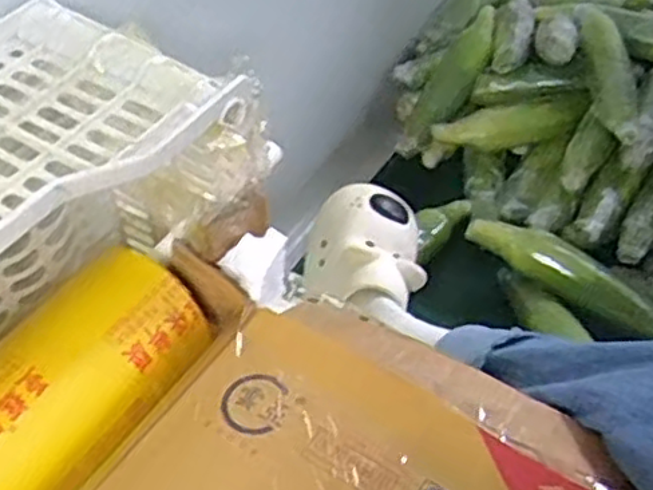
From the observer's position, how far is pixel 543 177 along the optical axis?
102.9 centimetres

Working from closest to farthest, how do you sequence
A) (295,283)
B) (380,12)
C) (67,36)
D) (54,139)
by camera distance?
1. (54,139)
2. (67,36)
3. (295,283)
4. (380,12)

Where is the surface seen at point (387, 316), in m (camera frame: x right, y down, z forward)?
(0.060, 0.070, 0.774)

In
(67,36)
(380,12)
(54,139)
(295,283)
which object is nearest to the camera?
(54,139)

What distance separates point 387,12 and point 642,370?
1514 millimetres

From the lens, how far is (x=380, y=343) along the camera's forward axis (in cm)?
56.6

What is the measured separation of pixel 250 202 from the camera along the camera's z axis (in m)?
0.57

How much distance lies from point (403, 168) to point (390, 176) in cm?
2.1

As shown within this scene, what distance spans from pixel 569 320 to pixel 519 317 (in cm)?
6.4

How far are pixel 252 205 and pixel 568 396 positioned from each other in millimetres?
256

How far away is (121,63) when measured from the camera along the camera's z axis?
50.7 cm

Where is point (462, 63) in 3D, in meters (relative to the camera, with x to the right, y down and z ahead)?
(0.185, -0.245, 1.089)

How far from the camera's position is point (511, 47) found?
107.5 centimetres

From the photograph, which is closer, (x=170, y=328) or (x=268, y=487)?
(x=268, y=487)

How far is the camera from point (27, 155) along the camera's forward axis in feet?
1.51

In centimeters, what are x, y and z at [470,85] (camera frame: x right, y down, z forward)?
(20.0, -22.1, 111.3)

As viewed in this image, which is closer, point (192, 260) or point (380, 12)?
point (192, 260)

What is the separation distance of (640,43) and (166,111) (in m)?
0.77

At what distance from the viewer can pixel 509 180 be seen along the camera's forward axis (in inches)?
40.73

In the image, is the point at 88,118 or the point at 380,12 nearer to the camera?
the point at 88,118

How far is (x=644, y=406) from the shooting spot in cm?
48.6

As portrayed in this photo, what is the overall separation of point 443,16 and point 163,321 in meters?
0.93

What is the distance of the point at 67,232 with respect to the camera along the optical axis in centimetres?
61.0
